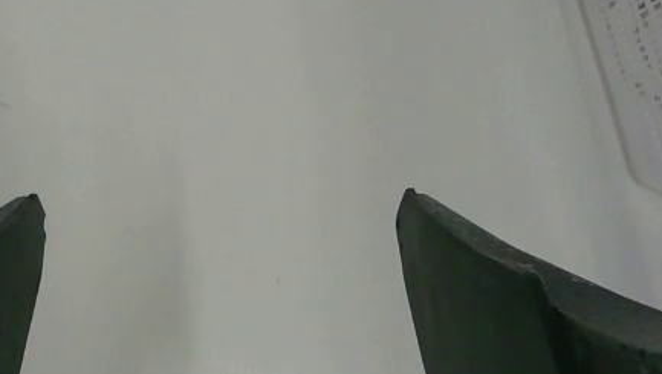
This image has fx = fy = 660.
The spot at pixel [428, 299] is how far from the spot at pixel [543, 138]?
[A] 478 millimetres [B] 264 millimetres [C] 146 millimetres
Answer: A
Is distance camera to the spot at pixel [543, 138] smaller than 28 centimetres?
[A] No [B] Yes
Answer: A
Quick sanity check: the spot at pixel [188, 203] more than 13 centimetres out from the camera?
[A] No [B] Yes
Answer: B
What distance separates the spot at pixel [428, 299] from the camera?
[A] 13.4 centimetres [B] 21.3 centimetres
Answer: A
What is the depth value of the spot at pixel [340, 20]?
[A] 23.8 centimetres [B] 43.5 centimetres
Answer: B
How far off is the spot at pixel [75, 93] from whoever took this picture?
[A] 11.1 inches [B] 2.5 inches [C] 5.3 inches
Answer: A
